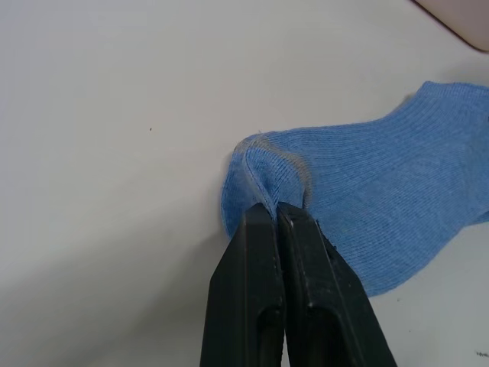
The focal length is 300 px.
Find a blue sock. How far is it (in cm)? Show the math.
Location: (391, 185)
Edge pixels: (347, 125), (396, 286)
Size in pixels = √((396 - 347)² + (286 - 125)²) = 168 px
Actual size ≈ 8.1 cm
Distance from the camera = focal length · actual size / size in pixels = 300 · 8.1 / 168 = 14.5 cm
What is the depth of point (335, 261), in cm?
6.8
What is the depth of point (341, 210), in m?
0.13
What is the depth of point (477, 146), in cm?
18.6
